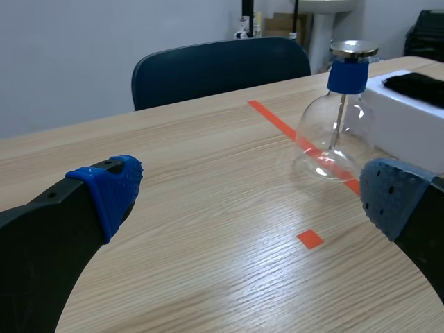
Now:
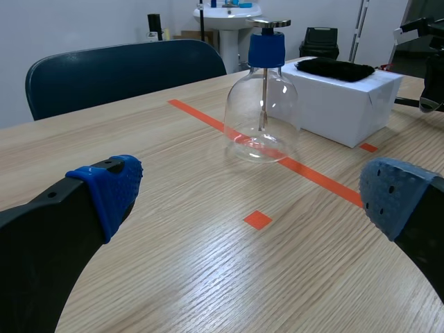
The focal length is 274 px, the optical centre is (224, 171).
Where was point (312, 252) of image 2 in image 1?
[356, 282]
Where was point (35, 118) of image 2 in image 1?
[136, 109]
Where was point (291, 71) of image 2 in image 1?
[376, 87]
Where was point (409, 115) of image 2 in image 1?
out of view
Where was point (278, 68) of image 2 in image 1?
[357, 94]
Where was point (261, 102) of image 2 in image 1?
[335, 124]
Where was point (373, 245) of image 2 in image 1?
[424, 290]
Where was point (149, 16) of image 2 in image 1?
[243, 0]
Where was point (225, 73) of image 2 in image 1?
[308, 72]
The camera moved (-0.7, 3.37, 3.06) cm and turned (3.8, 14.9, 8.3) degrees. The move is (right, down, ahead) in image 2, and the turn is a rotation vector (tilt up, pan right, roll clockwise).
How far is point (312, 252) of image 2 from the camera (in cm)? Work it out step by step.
Match in image 1: (356, 282)
Lens distortion: small
With the camera's turn undone = (356, 282) rotated by (-3.8, -14.9, -8.3) degrees = (293, 278)
Shift in y = 278 - 252 = 26 px
Pixels from centre = 278 - 171 = 107 px
Depth = (focal length × move down - pixels from centre × move ahead) / shift = (274 × 3.37 - 107 × 3.06) / 26 = (923.38 - 327.42) / 26 = 595.96 / 26 = 22.9 cm
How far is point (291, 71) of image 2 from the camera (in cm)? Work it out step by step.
Match in image 1: (376, 87)
Lens distortion: small
With the camera's turn undone = (376, 87) rotated by (-3.8, -14.9, -8.3) degrees = (281, 100)
Shift in y = 100 - 71 = 29 px
Pixels from centre = 100 - 171 = -71 px
Depth = (focal length × move down - pixels from centre × move ahead) / shift = (274 × 3.37 - (-71) × 3.06) / 29 = (923.38 - (-217.26)) / 29 = 1140.64 / 29 = 39.3 cm
